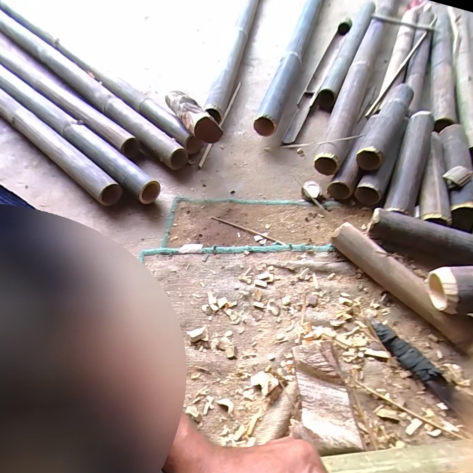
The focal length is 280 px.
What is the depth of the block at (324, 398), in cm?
43.4
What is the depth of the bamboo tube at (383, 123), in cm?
67.4
